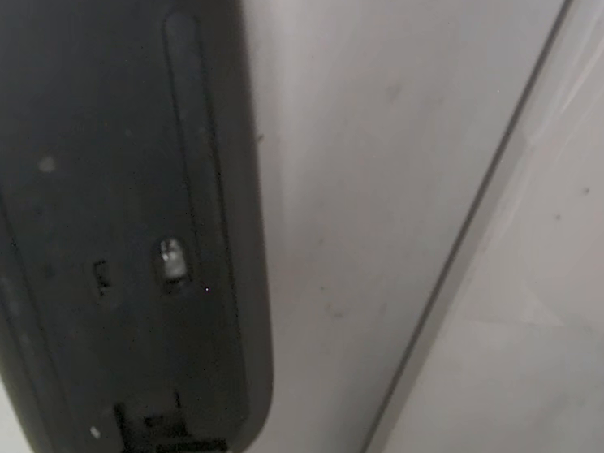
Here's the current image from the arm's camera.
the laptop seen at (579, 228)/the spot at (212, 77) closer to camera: the spot at (212, 77)
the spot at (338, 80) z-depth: 0.11m
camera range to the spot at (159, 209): 0.08m
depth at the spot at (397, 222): 0.13m
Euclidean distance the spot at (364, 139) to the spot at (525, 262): 0.05m
